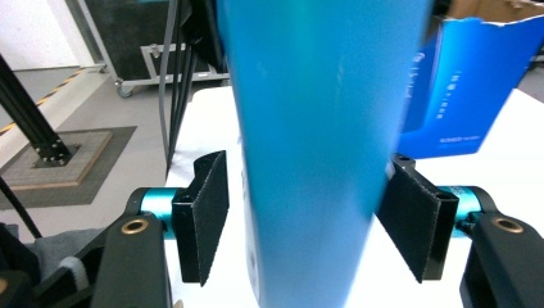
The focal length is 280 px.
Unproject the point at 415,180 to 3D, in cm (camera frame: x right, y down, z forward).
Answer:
(3.7, 0.7, 7.1)

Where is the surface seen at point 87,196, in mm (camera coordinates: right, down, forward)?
(-856, 202, 1290)

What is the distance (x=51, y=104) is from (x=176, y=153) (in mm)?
2264

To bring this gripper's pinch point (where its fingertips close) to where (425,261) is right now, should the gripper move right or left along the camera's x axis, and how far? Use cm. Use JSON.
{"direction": "right", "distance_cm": 2.9}

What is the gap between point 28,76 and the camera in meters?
2.549

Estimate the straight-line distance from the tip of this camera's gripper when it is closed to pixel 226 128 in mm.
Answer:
328

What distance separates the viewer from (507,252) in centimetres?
5.0

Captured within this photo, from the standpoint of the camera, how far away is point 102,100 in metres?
2.072

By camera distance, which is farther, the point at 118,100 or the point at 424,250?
the point at 118,100

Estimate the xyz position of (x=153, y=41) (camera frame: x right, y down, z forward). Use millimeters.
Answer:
(-806, -763, 1891)

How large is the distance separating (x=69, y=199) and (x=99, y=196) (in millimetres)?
137

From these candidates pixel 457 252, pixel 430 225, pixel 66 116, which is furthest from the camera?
pixel 66 116

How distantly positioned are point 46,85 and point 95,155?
141.7 centimetres

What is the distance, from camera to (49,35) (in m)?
2.522

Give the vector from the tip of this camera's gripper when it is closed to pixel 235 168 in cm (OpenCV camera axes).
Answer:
(-5.5, 1.3, 24.3)

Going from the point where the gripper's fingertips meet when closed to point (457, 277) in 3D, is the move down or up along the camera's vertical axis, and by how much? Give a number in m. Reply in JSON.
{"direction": "down", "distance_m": 0.097}

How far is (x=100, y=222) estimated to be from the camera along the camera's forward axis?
116.5 centimetres

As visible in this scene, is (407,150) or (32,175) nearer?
(407,150)

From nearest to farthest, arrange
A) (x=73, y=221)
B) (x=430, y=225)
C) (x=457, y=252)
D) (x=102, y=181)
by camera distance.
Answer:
(x=430, y=225) < (x=457, y=252) < (x=73, y=221) < (x=102, y=181)

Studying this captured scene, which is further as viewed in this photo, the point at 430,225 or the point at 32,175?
the point at 32,175

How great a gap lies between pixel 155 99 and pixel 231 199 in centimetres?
193.7

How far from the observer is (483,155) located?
1.120 ft

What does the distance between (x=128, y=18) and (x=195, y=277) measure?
2.159m

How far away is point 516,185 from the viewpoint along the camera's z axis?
0.303m

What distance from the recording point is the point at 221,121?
447 millimetres

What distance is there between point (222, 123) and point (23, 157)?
168.2cm

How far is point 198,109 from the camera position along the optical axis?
0.480m
